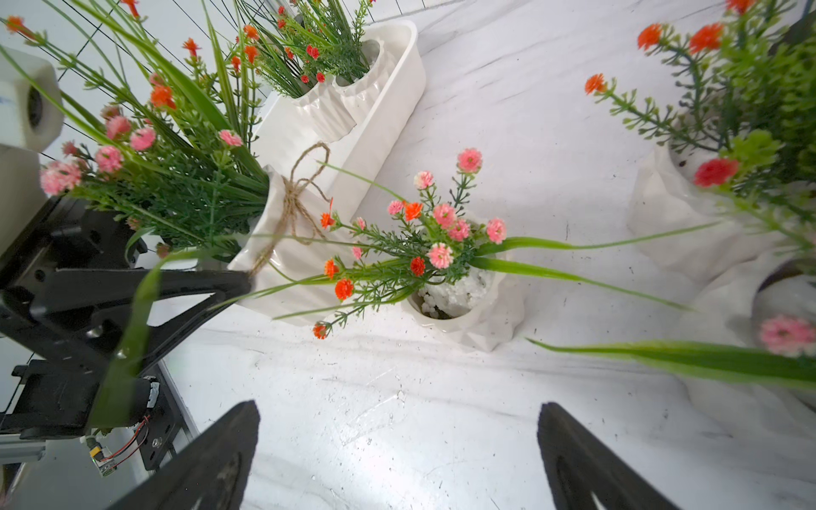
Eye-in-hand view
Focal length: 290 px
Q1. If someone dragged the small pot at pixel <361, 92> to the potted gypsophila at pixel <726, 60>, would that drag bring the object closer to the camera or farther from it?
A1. closer

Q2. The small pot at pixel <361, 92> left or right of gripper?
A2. left

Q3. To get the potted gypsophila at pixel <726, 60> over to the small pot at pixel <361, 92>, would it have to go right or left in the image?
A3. left

